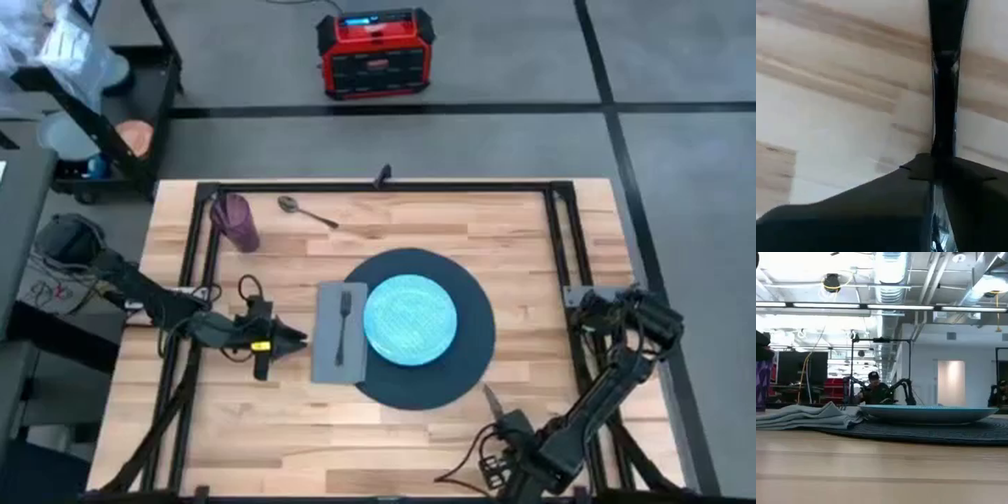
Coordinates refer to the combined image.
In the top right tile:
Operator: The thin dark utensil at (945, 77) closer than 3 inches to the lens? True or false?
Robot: False.
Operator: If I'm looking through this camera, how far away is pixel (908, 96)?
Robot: About 3.7 inches.
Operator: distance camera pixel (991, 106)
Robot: About 3.7 inches.
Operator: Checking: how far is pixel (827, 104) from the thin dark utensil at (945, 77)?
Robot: About 2.0 inches.
